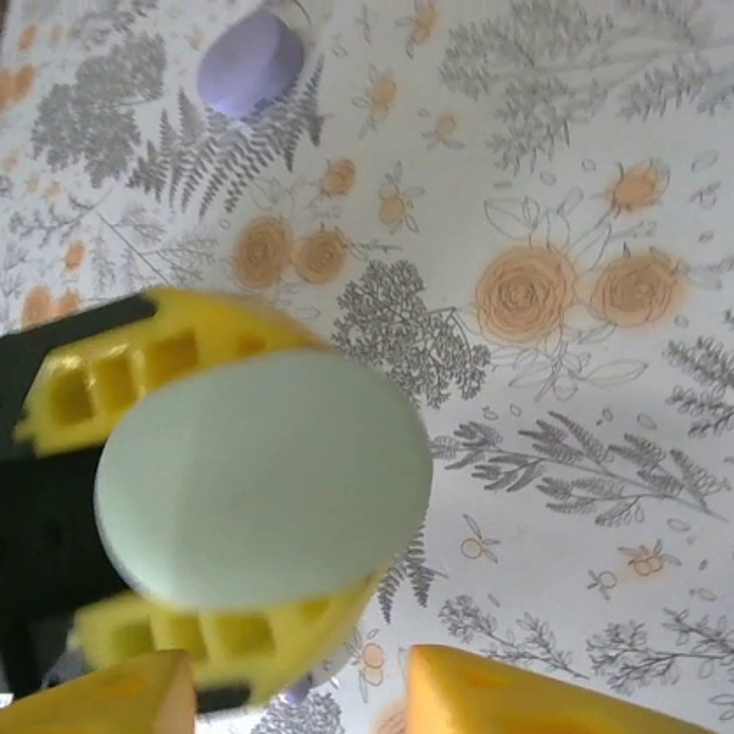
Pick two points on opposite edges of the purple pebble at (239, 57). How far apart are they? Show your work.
True span ≈ 4.6 cm
Opposite edges: (218, 36), (278, 96)
Span in pixels = √((278 − 218)² + (96 − 36)²) = 85 px
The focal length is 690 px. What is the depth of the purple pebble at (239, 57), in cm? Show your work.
Distance from the camera = focal length × true span ÷ span in pixels = 690 × 4.6 ÷ 85 = 37.3 cm
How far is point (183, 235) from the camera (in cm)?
40.7
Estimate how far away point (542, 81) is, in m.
0.278
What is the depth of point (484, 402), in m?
0.280
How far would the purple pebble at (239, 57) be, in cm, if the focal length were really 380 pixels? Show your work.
Distance from the camera = focal length × true span ÷ span in pixels = 380 × 4.6 ÷ 85 = 20.6 cm
